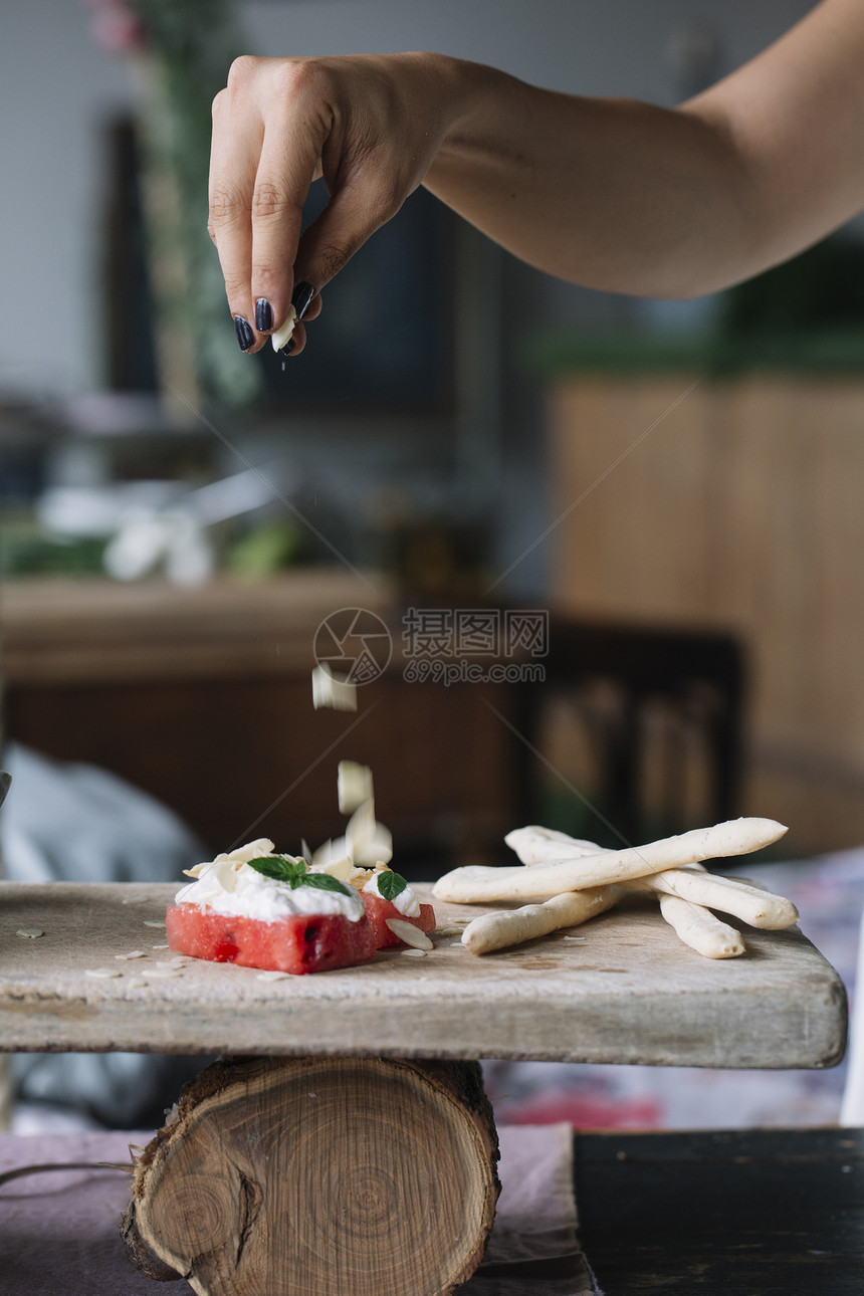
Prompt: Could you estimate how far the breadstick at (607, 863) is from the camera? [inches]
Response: 32.3 inches from the camera.

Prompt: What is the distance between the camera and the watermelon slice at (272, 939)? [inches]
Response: Roughly 30.2 inches from the viewpoint.

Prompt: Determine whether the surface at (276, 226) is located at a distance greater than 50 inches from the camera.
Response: Nope.

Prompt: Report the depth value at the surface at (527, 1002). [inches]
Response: 29.4 inches from the camera.

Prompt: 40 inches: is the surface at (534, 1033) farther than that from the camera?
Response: Nope.

